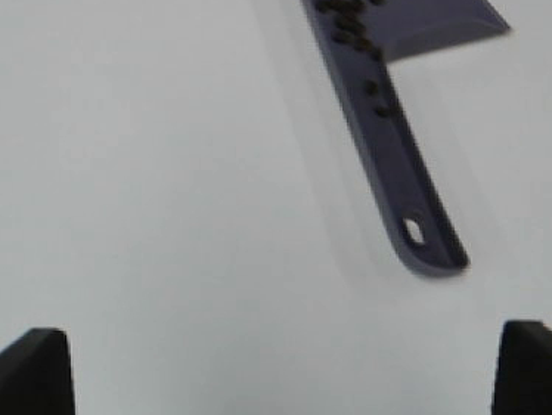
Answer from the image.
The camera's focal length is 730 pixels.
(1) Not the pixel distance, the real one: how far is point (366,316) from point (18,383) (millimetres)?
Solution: 268 mm
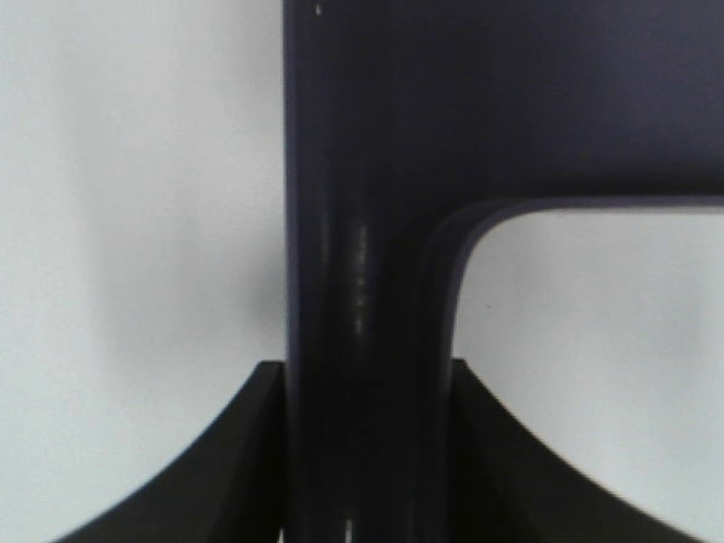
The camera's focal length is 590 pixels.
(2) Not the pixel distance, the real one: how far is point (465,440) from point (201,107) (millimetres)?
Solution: 108 mm
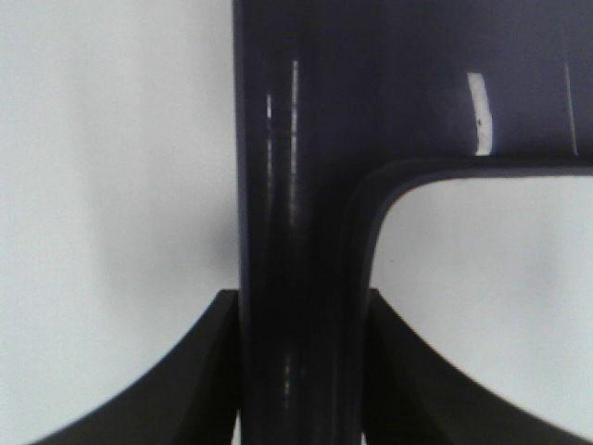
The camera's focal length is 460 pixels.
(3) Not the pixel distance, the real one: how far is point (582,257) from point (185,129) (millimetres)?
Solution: 155 mm
